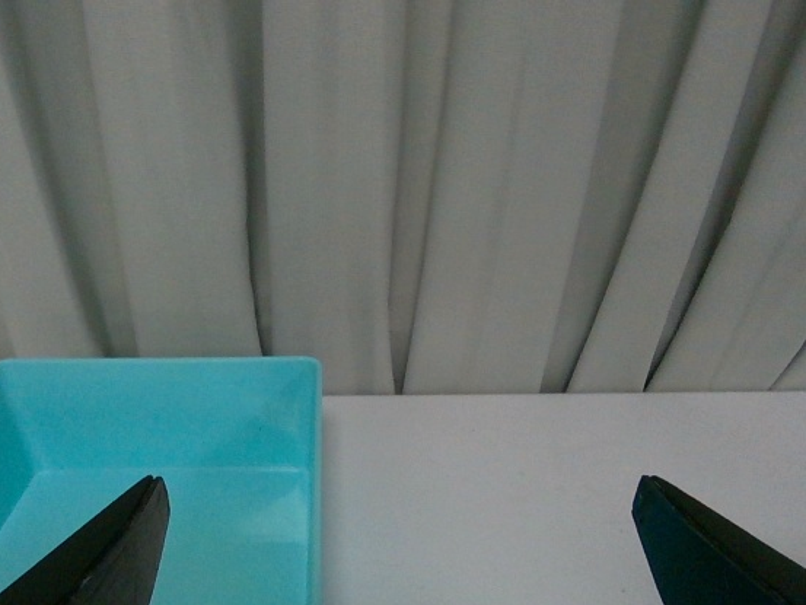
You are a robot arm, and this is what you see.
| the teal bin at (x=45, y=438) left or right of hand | left |
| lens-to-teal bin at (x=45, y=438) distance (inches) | 17.8 |
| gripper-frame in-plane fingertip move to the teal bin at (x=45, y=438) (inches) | 9.3 left; 8.3 down |
